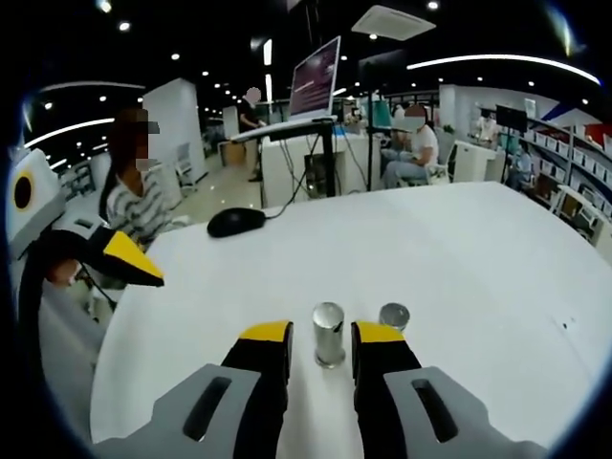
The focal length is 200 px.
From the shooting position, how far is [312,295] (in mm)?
210

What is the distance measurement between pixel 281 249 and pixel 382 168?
1.912 meters

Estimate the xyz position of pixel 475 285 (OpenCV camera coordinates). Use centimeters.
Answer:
(19.8, 6.4, 18.8)

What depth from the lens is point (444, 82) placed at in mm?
3584

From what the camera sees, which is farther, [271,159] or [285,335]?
[271,159]

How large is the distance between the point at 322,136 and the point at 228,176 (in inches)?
154.83

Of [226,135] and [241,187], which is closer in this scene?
[241,187]

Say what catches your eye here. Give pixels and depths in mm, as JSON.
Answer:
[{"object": "bare pin", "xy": [327, 333], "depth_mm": 113}, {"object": "laptop", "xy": [316, 80], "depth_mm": 461}, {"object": "mouse", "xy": [236, 223], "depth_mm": 330}]

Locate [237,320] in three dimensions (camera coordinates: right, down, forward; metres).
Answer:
(-0.080, 0.089, 0.182)

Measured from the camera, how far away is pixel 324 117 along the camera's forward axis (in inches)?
16.69

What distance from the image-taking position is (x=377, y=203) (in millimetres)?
407

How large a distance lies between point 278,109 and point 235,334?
17.204 ft

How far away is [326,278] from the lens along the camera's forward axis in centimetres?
23.1

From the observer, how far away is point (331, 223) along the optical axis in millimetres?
344

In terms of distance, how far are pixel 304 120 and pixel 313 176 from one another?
68.64 inches

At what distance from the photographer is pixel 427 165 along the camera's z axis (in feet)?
5.166

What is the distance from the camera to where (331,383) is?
0.125 m

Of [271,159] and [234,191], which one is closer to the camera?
[271,159]
